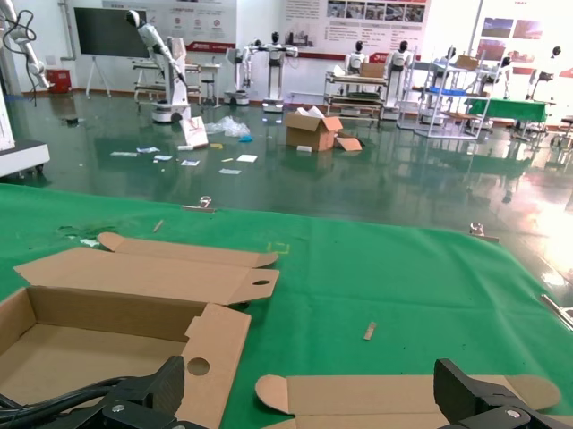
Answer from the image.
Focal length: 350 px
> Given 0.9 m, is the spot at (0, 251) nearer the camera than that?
Yes
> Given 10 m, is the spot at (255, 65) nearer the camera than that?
Yes
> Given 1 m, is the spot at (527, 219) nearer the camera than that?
No
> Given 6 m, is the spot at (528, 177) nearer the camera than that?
Yes
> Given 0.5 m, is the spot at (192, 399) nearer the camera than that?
Yes
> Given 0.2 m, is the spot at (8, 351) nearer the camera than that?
No
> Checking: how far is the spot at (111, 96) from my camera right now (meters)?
The depth is 5.78 m.
